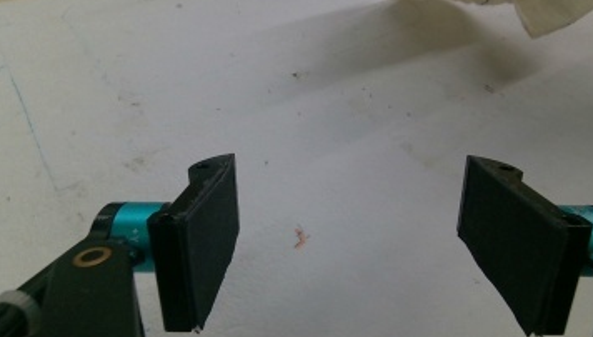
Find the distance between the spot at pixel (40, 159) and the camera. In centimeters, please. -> around 22.1 cm
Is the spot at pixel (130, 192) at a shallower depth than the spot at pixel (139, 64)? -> yes
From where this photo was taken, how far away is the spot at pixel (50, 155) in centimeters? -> around 22.2 cm
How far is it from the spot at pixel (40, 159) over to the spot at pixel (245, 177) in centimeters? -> around 12.3 cm
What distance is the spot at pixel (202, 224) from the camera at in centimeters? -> around 7.9 cm
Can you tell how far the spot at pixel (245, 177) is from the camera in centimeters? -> around 21.2 cm
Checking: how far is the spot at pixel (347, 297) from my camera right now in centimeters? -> around 16.7 cm
